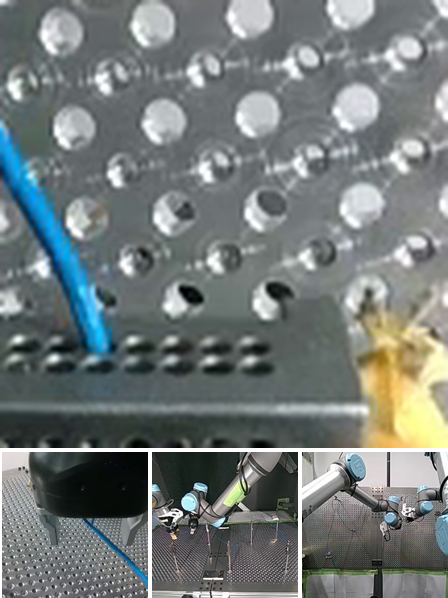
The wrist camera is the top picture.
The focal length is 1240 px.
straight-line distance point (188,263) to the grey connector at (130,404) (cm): 15.3
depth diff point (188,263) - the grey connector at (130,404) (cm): 15.3
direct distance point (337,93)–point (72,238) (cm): 6.6
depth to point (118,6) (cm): 25.6
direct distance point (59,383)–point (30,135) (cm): 15.5
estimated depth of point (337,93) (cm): 25.3
